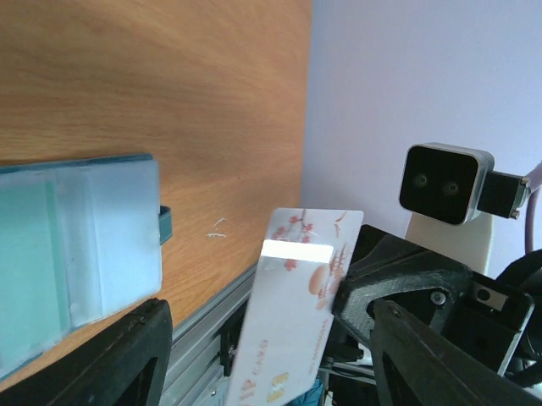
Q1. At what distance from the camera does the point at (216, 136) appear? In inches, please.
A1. 13.6 in

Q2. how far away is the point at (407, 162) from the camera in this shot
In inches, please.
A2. 7.9 in

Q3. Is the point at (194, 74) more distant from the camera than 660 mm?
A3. No

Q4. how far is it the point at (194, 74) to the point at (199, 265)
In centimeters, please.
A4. 18.5 cm

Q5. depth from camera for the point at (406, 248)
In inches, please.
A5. 7.2 in

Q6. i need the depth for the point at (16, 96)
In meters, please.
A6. 0.158 m

